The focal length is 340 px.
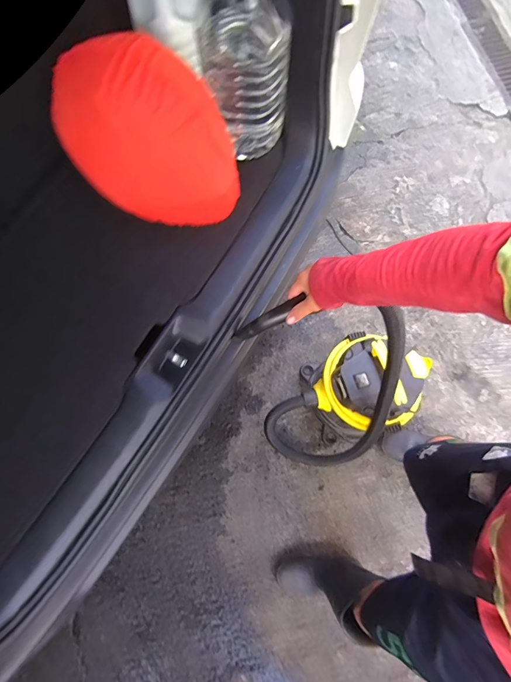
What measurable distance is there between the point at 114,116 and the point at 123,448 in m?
0.563

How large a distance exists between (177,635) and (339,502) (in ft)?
2.104

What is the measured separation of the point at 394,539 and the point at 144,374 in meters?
1.015

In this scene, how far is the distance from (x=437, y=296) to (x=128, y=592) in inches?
48.65

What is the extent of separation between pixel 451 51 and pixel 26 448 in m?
2.322

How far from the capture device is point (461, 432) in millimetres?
1239

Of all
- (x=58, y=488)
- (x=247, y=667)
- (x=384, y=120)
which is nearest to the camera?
(x=58, y=488)

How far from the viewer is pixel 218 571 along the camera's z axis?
1.113m

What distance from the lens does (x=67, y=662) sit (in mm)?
1021

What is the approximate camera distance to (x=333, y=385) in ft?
3.311

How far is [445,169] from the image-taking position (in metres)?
1.529

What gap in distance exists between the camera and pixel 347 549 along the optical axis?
112.4cm

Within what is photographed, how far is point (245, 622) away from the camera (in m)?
1.064

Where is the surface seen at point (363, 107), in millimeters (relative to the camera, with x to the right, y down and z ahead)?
(505, -1085, 1605)

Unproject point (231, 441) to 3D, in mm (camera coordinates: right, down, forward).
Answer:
(-86, 359, 1229)

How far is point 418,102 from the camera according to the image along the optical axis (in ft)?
5.214

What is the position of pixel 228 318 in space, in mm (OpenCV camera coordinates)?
(-56, -46, 710)

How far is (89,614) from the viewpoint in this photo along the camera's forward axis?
107.0cm

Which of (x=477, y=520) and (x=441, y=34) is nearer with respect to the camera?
(x=477, y=520)

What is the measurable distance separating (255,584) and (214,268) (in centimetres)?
100.8

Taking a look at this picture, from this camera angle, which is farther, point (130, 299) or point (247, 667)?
point (247, 667)

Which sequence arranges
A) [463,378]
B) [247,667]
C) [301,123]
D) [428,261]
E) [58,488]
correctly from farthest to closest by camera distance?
1. [463,378]
2. [247,667]
3. [301,123]
4. [58,488]
5. [428,261]

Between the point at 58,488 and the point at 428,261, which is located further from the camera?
the point at 58,488
